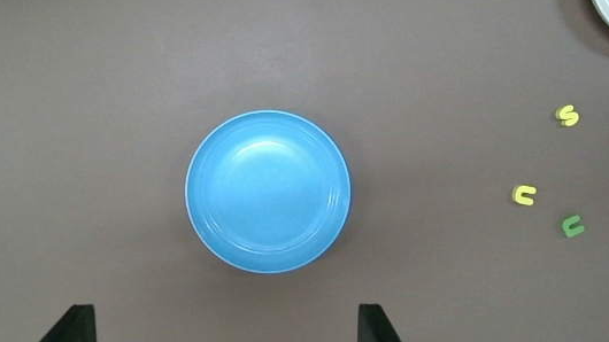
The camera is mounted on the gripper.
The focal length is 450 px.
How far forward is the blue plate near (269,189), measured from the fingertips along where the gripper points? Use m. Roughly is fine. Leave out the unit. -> 0.39
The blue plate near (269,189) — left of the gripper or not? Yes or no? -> No.
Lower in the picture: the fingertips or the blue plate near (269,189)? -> The fingertips.
